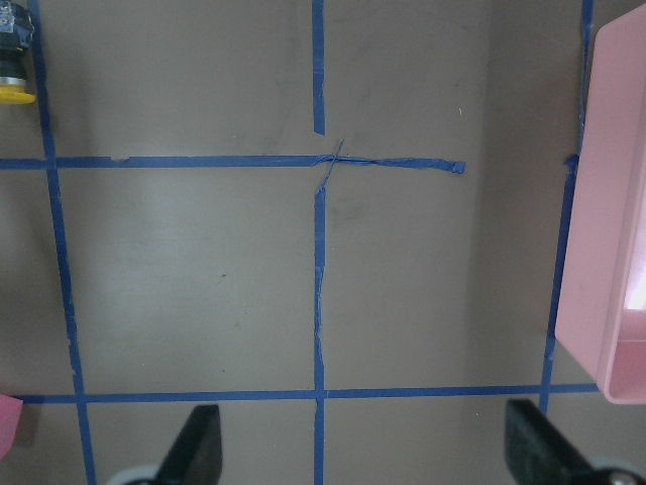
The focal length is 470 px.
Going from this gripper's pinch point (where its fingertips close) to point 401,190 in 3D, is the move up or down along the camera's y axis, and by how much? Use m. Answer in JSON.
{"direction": "up", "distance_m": 0.108}

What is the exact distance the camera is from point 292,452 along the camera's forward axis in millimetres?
494

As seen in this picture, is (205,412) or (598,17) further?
(598,17)

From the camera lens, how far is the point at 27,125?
41.4 cm

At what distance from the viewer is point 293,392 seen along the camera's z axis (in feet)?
1.571

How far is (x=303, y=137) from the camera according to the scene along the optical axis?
42.3 cm

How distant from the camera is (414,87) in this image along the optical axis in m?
0.416

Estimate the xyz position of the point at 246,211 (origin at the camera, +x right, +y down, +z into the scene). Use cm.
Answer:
(-7.2, -3.0, 43.6)

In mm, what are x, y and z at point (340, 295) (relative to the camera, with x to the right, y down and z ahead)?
(16, 50, 458)

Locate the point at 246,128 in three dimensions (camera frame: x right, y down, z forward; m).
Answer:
(-0.069, -0.103, 0.420)

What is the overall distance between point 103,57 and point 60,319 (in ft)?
0.818

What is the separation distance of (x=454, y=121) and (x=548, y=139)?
3.54 inches

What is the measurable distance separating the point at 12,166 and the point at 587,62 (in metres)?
0.524

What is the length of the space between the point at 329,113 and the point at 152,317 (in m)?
0.258

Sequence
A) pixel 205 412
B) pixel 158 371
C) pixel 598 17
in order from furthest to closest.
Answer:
1. pixel 158 371
2. pixel 598 17
3. pixel 205 412

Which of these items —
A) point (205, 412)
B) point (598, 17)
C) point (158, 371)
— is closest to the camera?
point (205, 412)

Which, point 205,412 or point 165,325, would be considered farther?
point 165,325

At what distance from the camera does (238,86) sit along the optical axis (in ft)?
1.351

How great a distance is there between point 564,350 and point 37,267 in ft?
1.724

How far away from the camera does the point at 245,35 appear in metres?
0.403

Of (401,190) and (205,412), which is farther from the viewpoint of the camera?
(401,190)

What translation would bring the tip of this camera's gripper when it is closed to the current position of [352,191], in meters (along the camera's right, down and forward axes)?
(0.014, -0.107, 0.275)

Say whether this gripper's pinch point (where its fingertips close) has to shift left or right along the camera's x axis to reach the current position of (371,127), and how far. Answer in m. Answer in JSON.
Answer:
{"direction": "right", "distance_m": 0.031}

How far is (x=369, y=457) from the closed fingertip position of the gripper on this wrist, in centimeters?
38.0

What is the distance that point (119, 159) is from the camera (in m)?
0.422

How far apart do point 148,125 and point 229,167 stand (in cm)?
7.9

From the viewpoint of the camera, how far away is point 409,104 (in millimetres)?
420
